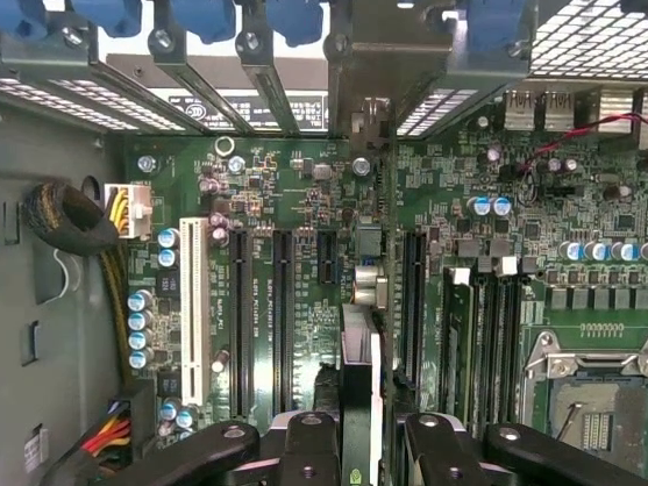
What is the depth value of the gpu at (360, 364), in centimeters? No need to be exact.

13 centimeters

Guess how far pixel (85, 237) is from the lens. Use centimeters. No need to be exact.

16 centimeters

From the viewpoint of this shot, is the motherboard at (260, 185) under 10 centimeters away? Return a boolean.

false

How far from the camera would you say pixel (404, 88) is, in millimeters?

132 millimeters

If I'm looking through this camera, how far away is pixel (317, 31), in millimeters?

100 millimeters

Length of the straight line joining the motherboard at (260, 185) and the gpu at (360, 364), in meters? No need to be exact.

0.12 meters

